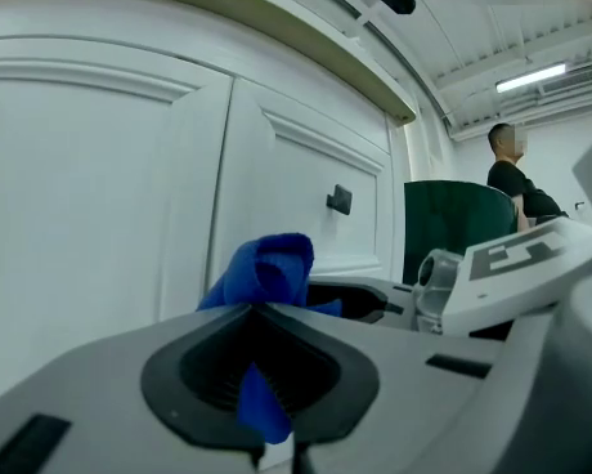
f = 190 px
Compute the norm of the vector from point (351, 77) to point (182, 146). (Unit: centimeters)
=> Roughly 28.8 cm in a straight line.
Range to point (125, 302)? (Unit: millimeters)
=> Approximately 107 mm.
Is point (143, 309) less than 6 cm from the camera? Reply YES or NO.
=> NO
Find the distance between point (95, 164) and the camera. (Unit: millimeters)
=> Close to 87 mm.
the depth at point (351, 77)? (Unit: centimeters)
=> Around 25.0 cm.
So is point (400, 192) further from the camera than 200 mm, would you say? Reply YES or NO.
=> YES
